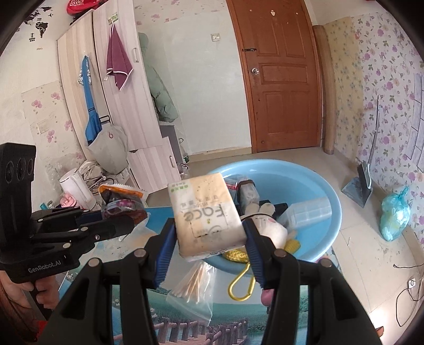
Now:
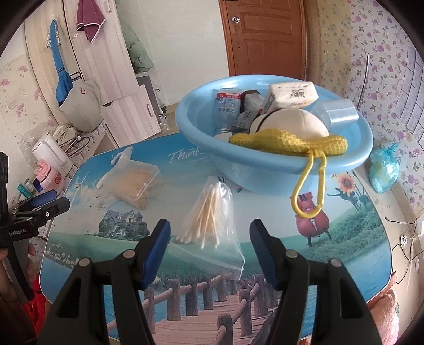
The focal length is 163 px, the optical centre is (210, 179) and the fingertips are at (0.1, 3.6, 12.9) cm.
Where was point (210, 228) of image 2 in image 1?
[195, 290]
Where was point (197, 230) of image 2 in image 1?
[186, 290]
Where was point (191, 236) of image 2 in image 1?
[182, 293]
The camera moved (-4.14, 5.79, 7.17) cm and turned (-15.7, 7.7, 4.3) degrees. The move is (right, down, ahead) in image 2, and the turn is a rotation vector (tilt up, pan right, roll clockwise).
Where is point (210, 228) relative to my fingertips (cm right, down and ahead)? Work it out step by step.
Same point in image 1: (195, 290)
Lens distortion: significant, but it mostly cancels in the depth
Without the rotation = (195, 290) rotated by (15.7, -7.7, -4.3) degrees = (182, 236)
Parallax in x = 182 - 210 = -28 px
Pixels from centre = 182 - 210 = -28 px
Depth = (focal length * move right - pixels from centre * move ahead) / parallax = (163 * (-4.14) - (-28) * 7.17) / (-28) = (-674.82 - (-200.76)) / (-28) = -474.06 / (-28) = 16.9 cm
Right of the camera ~ 0.1 cm
Down from the camera ~ 5.2 cm
From the fingertips = (right, down, depth) - fingertips = (0.1, 5.2, 16.9) - (0.1, 3.6, 12.9) = (0.0, 1.6, 4.0) cm
Between the fingers? no
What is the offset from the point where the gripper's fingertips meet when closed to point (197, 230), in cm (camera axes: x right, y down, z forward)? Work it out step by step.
Same point in image 1: (186, 290)
Lens distortion: too large to triangulate
Depth by eye ~ 16.7 cm
Right of the camera ~ -1.3 cm
Down from the camera ~ 5.4 cm
From the fingertips = (right, down, depth) - fingertips = (-1.3, 5.4, 16.7) - (0.1, 3.6, 12.9) = (-1.4, 1.8, 3.8) cm
Between the fingers? no
